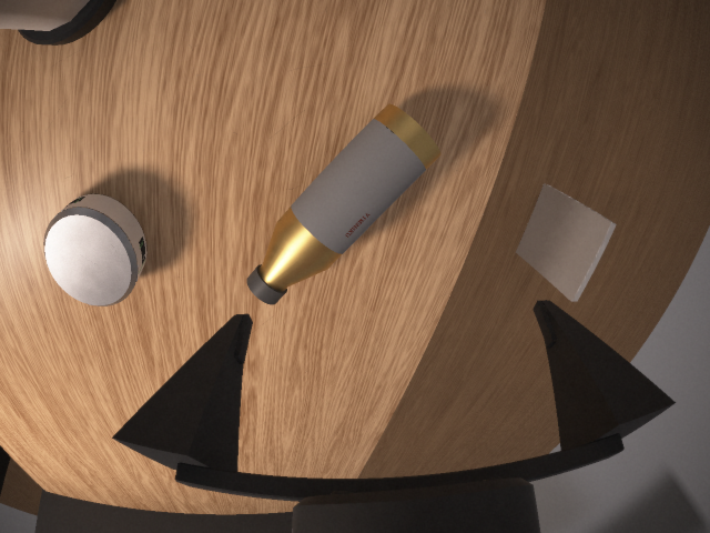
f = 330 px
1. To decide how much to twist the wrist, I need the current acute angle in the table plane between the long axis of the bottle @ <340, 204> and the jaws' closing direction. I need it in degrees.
41
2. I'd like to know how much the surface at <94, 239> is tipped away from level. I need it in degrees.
0
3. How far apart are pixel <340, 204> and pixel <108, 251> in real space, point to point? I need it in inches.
6.6
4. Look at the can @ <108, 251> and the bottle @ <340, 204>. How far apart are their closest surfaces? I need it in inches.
3.3
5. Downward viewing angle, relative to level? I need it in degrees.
54
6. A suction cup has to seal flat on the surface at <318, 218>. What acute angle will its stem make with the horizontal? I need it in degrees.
56
